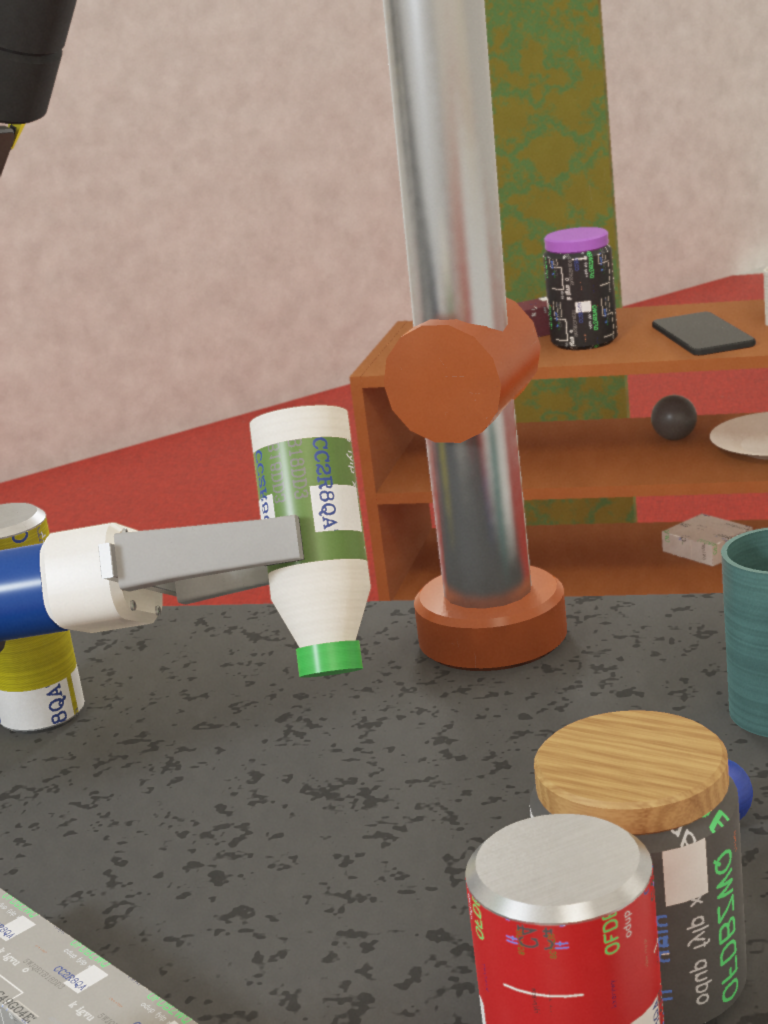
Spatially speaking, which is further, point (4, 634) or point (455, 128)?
point (455, 128)

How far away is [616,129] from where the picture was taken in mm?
4784

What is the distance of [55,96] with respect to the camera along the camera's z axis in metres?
3.880

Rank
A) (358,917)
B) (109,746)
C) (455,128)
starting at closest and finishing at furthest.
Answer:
(358,917)
(455,128)
(109,746)

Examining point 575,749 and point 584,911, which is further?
point 575,749

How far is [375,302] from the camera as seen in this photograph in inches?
176.85

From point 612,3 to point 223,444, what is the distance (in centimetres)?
178.4

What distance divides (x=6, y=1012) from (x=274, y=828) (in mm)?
208

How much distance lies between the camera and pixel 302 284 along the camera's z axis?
4357mm

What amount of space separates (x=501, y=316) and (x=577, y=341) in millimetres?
899

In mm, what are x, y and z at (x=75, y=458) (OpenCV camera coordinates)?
(-798, -138, 4134)

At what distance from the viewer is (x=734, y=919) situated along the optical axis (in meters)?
0.647

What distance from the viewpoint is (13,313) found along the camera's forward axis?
395.6 cm

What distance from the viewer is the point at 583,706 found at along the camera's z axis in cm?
92.4

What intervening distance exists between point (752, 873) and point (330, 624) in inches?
9.08

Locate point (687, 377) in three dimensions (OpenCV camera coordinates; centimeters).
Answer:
(79.3, -35.1, 417.6)

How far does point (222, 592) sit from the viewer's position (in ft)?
2.622
